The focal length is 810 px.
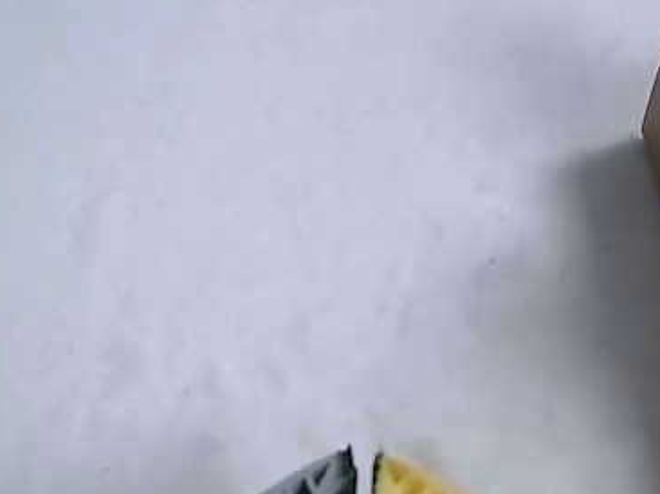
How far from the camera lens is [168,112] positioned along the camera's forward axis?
304 millimetres

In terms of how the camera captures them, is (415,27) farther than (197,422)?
Yes

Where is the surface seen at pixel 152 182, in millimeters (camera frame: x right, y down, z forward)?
(-59, -21, 282)

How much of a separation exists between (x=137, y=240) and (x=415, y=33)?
14.0 cm

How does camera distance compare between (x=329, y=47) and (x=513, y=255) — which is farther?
(x=329, y=47)

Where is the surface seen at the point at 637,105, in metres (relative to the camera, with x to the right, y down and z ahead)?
(0.113, -0.052, 0.296)

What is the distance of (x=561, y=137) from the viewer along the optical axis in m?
0.287

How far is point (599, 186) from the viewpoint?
0.893 ft

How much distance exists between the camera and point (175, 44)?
329mm

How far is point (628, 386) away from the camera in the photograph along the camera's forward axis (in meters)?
0.223

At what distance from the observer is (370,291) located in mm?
248

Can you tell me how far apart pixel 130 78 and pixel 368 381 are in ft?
0.519

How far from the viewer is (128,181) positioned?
0.283 metres

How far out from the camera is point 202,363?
23.5 centimetres

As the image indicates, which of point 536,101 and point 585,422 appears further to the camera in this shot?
point 536,101

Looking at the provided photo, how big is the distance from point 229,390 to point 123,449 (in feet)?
0.103

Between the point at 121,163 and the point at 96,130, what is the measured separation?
0.063 feet

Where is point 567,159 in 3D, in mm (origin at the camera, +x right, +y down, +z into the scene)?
(83, -31, 281)

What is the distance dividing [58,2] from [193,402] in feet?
0.657

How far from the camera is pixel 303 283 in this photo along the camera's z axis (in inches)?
9.91
